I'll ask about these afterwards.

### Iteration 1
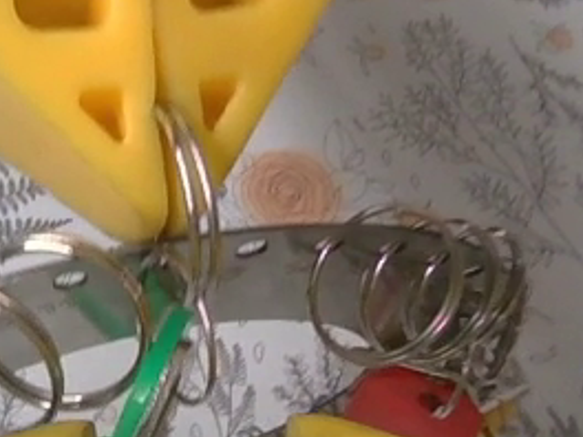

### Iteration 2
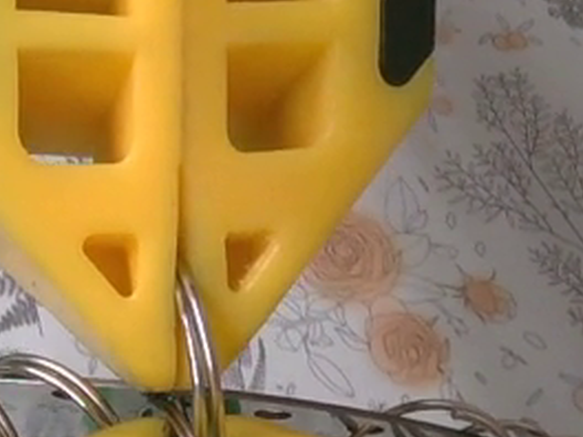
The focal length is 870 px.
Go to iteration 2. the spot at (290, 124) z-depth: 92 mm
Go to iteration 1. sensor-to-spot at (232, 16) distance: 95 mm
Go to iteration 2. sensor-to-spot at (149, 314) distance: 80 mm
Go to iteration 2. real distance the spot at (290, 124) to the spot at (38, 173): 29 mm
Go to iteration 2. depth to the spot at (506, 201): 366 mm
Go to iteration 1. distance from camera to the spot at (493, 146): 384 mm
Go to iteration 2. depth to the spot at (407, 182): 363 mm
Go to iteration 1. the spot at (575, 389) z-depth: 335 mm
